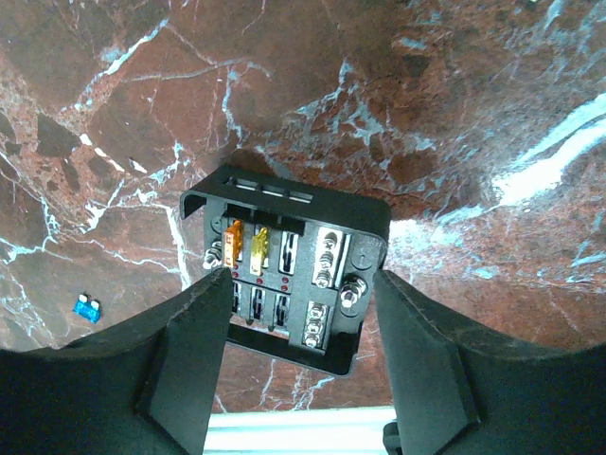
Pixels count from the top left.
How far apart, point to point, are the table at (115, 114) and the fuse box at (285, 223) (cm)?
10.3 cm.
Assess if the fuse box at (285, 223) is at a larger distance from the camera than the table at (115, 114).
No.
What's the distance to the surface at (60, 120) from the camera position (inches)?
7.5 in.
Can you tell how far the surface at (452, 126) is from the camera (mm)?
142 mm.
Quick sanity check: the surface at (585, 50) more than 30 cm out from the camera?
No.
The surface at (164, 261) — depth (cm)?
21.9 cm.
